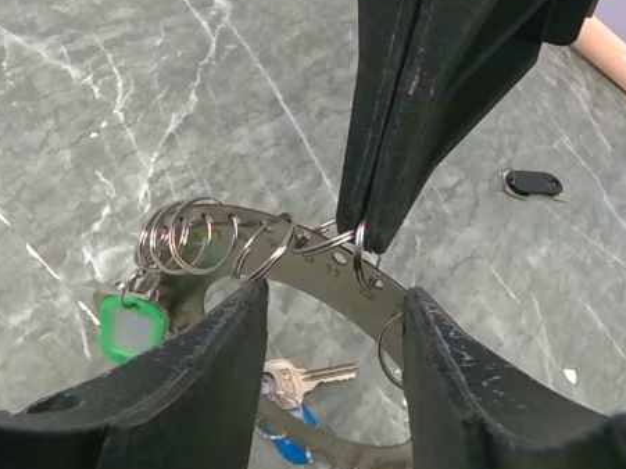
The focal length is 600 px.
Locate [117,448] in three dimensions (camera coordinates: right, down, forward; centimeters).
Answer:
(-1.9, 2.1, 5.9)

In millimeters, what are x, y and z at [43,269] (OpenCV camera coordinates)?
(-126, 17, 292)

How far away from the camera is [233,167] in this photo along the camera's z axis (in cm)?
36.4

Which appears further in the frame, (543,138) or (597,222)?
(543,138)

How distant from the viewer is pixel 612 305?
37.9cm

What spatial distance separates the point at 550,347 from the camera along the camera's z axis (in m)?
0.344

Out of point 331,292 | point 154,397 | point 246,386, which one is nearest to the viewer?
point 154,397

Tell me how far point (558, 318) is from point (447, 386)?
30.7cm

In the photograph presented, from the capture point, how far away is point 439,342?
10.2cm

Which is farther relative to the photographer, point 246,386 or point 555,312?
point 555,312

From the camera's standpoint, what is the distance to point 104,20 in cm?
41.4

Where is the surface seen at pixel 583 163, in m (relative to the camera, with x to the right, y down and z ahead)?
(0.220, -0.058, 0.470)

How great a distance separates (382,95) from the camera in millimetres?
130

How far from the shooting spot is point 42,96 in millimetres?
357

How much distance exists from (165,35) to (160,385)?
381 mm

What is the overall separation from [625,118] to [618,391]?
0.993 ft

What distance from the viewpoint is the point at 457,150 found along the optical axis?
0.432 meters

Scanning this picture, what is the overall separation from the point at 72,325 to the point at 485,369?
233mm

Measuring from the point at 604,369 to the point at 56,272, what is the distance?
30.6cm

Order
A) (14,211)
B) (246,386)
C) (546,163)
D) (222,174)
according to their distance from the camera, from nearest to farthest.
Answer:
(246,386) < (14,211) < (222,174) < (546,163)

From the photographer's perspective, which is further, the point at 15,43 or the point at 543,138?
the point at 543,138

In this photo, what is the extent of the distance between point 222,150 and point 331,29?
6.95 inches

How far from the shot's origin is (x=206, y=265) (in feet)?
0.570
